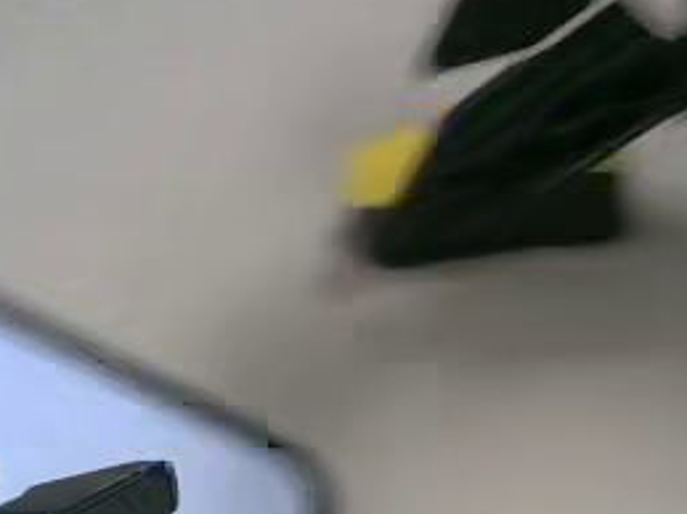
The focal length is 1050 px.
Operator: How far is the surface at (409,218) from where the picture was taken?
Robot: roughly 26.7cm
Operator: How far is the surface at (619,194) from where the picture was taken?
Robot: roughly 27.2cm
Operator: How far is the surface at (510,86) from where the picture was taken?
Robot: roughly 24.6cm
